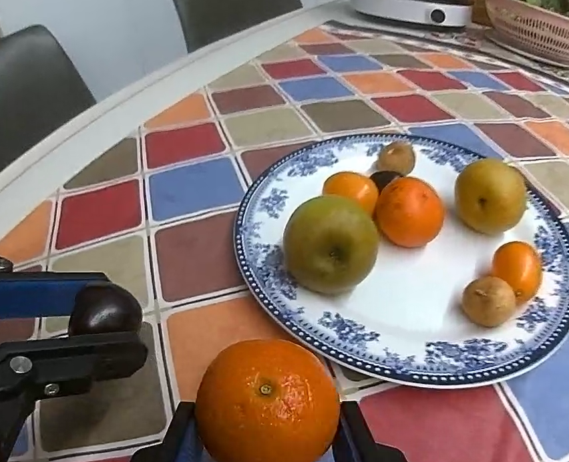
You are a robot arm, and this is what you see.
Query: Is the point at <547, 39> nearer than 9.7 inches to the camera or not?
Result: No
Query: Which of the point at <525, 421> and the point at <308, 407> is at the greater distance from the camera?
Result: The point at <525, 421>
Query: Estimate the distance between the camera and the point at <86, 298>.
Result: 5.2 inches
